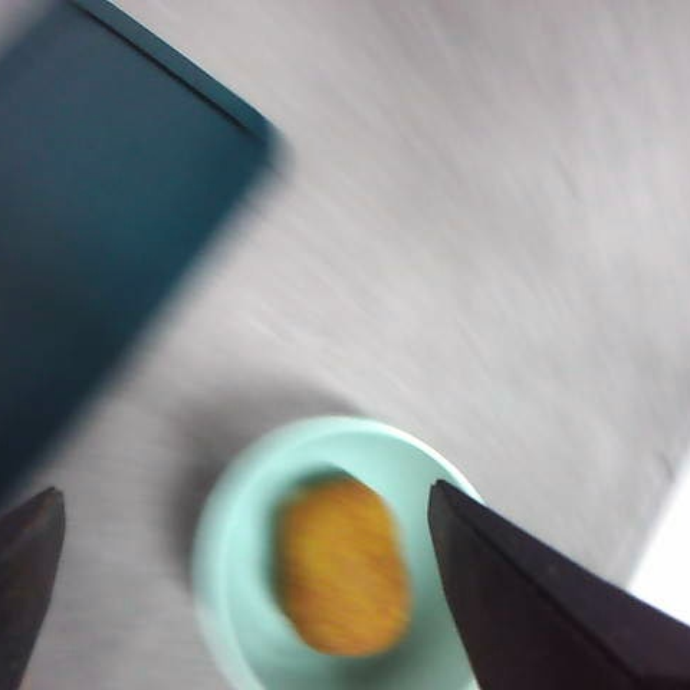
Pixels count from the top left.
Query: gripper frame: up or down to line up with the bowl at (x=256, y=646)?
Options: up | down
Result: down
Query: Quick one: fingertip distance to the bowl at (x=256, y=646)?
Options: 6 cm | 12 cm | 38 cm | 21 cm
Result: 21 cm
